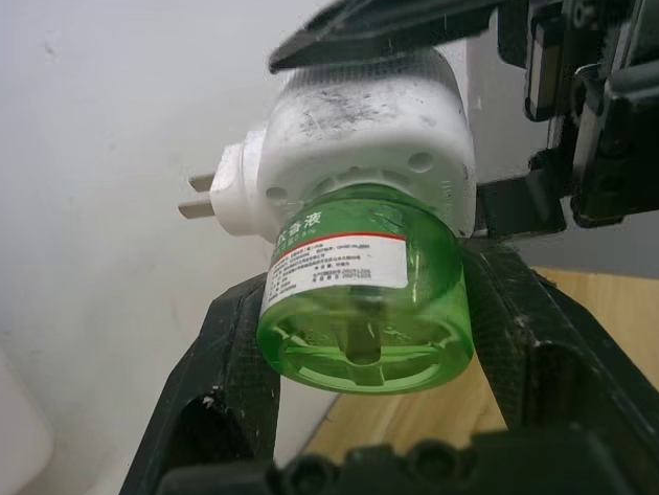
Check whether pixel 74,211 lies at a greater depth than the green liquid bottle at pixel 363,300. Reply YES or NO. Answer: YES
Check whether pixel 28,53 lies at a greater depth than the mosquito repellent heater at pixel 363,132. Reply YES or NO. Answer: YES
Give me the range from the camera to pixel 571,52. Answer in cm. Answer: Approximately 10.8 cm.
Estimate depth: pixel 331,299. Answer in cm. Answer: About 6.6 cm.
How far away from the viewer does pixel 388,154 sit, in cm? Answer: It's about 8.3 cm away.
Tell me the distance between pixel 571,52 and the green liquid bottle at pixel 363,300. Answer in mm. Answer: Approximately 94 mm.
